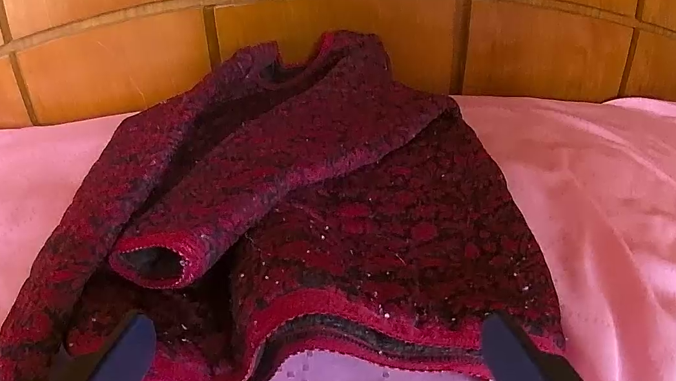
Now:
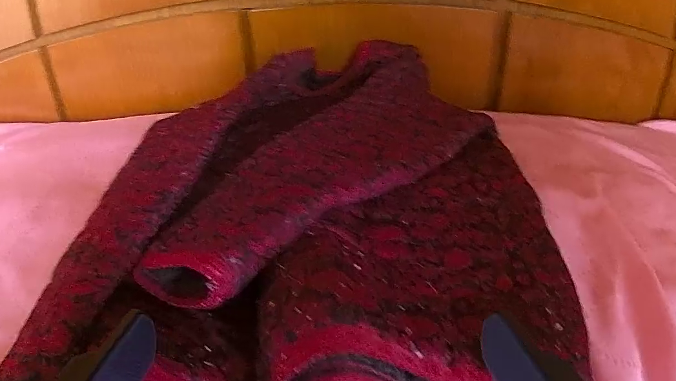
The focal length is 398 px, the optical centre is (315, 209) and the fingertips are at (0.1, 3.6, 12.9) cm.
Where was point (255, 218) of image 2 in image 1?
[225, 199]
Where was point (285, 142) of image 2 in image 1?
[251, 129]
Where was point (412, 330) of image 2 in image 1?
[379, 293]
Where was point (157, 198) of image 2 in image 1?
[129, 186]
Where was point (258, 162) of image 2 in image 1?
[226, 149]
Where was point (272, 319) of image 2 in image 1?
[244, 289]
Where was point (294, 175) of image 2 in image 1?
[261, 158]
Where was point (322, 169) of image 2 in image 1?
[287, 152]
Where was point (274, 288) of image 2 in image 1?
[245, 262]
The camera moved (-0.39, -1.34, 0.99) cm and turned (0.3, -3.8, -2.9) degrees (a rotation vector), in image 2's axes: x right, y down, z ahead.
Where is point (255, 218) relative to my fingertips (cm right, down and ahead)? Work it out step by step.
Match in image 1: (225, 199)
Lens distortion: small
Without the rotation = (225, 199) rotated by (-0.3, 3.8, 2.9) degrees = (253, 197)
Shift in y = 197 − 218 = -21 px
Pixels from centre = 197 − 209 = -12 px
Depth = (focal length × move down − pixels from centre × move ahead) / shift = (398 × (-1.34) − (-12) × 0.99) / (-21) = (-533.32 − (-11.88)) / (-21) = -521.44 / (-21) = 24.8 cm
Right of the camera = (x − centre x) × depth / focal length = (255 − 315) × 24.8 / 398 = -3.7 cm
Down from the camera = (y − centre y) × depth / focal length = (218 − 209) × 24.8 / 398 = 0.6 cm
From the fingertips = (right, down, depth) − fingertips = (-3.7, 0.6, 24.8) − (0.1, 3.6, 12.9) = (-3.8, -3.0, 11.9) cm
Between the fingers? no
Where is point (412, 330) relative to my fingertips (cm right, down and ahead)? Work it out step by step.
Match in image 1: (379, 293)
Lens distortion: too large to triangulate
Depth ≈ 18.4 cm
Right of the camera ≈ 4.7 cm
Down from the camera ≈ 5.9 cm
From the fingertips = (right, down, depth) − fingertips = (4.7, 5.9, 18.4) − (0.1, 3.6, 12.9) = (4.6, 2.3, 5.5) cm
Between the fingers? no
